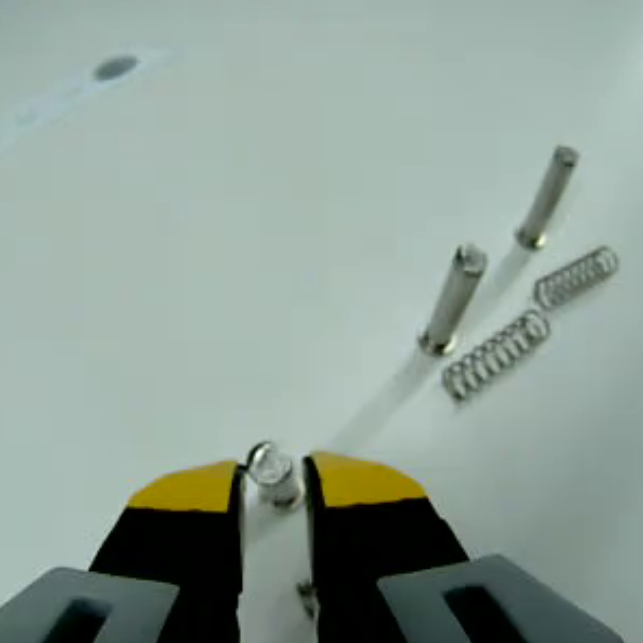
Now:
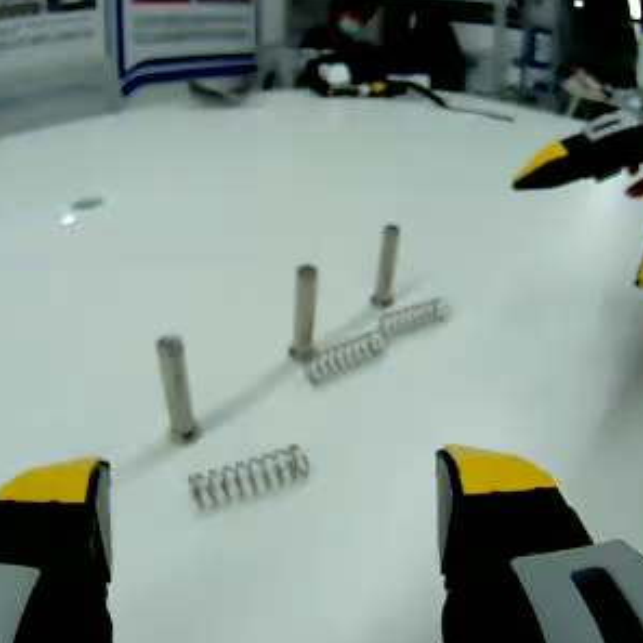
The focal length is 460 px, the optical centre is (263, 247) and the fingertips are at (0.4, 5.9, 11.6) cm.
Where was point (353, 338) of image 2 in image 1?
[505, 327]
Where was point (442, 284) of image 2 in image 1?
[594, 207]
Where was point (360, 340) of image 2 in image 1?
[514, 330]
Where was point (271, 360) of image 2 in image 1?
[396, 360]
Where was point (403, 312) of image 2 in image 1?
[563, 271]
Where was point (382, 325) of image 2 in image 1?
[537, 294]
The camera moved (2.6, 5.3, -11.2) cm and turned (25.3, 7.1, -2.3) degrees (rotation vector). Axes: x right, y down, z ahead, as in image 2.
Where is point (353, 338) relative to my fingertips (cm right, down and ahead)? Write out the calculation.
Same point in image 1: (505, 327)
Lens distortion: large, but it has little effect on this depth
Without the rotation = (505, 327) rotated by (-25.3, -7.1, 2.3) degrees = (467, 568)
Parallax in y = 568 - 338 = 230 px
Pixels from centre = 568 - 247 = 321 px
Depth = (focal length * move down - pixels from centre * move ahead) / parallax = (460 * 5.3 - 321 * (-11.2)) / 230 = (2438 - (-3595.2)) / 230 = 6033.2 / 230 = 26.2 cm
Right of the camera ≈ 5.3 cm
Down from the camera ≈ 5.4 cm
From the fingertips = (right, down, depth) - fingertips = (5.3, 5.4, 26.2) - (0.4, 5.9, 11.6) = (4.9, -0.5, 14.6) cm
Is that point where the fingertips would close? no
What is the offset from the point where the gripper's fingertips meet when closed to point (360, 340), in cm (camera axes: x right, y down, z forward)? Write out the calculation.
Same point in image 1: (514, 330)
Lens distortion: large, but it has little effect on this depth
Without the rotation = (514, 330) rotated by (-25.3, -7.1, 2.3) degrees = (478, 572)
Parallax in y = 572 - 340 = 232 px
Pixels from centre = 572 - 247 = 325 px
Depth = (focal length * move down - pixels from centre * move ahead) / parallax = (460 * 5.3 - 325 * (-11.2)) / 232 = (2438 - (-3640)) / 232 = 6078 / 232 = 26.2 cm
Right of the camera ≈ 5.7 cm
Down from the camera ≈ 5.5 cm
From the fingertips = (right, down, depth) - fingertips = (5.7, 5.5, 26.2) - (0.4, 5.9, 11.6) = (5.3, -0.4, 14.6) cm
Is that point where the fingertips would close? no
